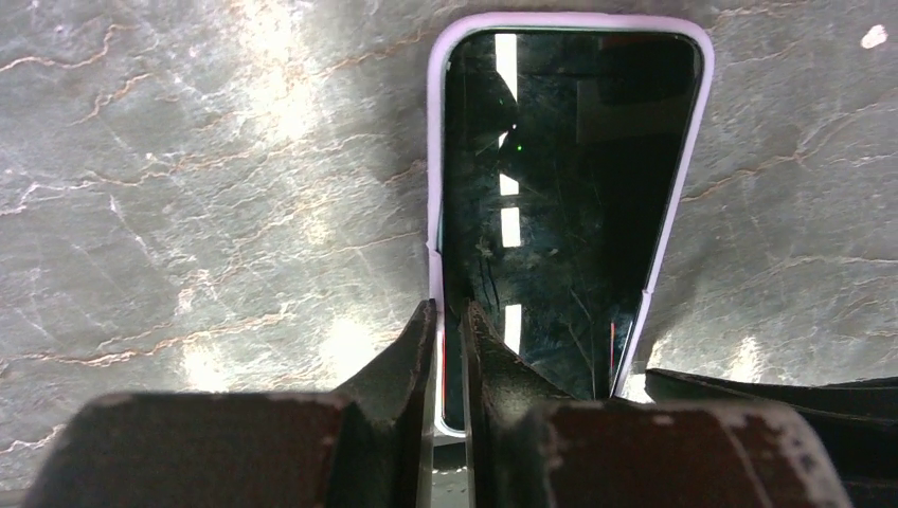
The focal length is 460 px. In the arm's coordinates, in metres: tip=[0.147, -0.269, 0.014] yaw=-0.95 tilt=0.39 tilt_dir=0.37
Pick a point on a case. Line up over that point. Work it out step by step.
Case: at (435, 158)
Going straight down, the gripper lands at: (448, 295)
Offset right in the picture ≈ -0.004 m
Offset up in the picture ≈ 0.048 m
Picture right, in the arm's axes = (cos(yaw), sin(yaw)) = (cos(-0.95), sin(-0.95)) = (0.582, -0.813)
Picture up, in the arm's axes = (-sin(yaw), cos(yaw)) = (0.813, 0.582)
Move = offset right × picture right + offset up × picture up = -0.004 × (0.582, -0.813) + 0.048 × (0.813, 0.582) = (0.037, 0.031) m
New position = tip + move = (0.147, -0.269) + (0.037, 0.031) = (0.184, -0.238) m
Distance to move = √(0.037² + 0.031²) = 0.048 m
Lined up before moving (within 0.02 m)? 0.048 ≥ 0.02, so no
